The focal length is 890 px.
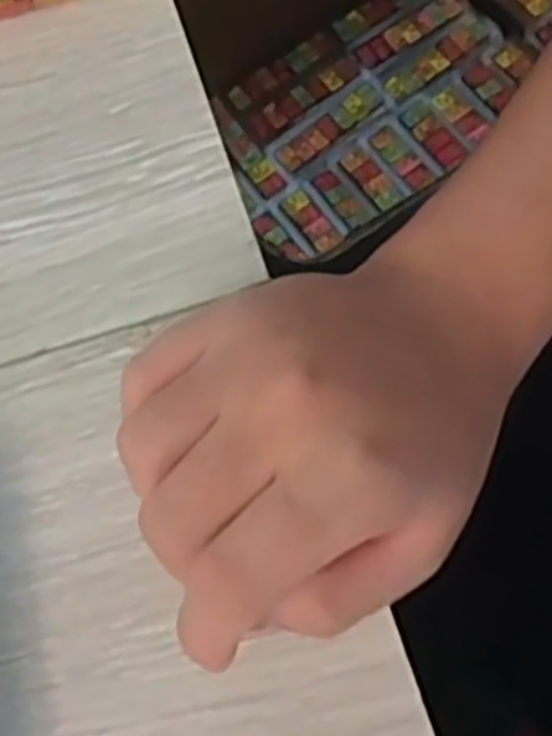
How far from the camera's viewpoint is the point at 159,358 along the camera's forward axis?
0.855ft

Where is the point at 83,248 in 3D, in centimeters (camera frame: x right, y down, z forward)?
(-6.8, -4.2, 30.6)

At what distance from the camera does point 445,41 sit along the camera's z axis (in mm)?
912

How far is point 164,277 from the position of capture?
0.998 feet

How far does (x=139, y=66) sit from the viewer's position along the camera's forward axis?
0.318 metres

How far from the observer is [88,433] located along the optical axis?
29.3 centimetres

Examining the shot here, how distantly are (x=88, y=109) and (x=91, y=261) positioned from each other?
60mm

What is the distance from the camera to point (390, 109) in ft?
2.914

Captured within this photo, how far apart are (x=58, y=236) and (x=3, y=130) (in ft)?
0.159

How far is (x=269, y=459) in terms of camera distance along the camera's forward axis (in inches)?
9.44

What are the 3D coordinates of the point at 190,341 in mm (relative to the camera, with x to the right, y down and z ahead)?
(-25, -8, 259)

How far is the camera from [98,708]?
0.280 meters

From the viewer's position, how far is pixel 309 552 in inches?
9.12

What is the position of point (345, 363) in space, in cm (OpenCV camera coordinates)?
(1.8, -0.3, 24.7)
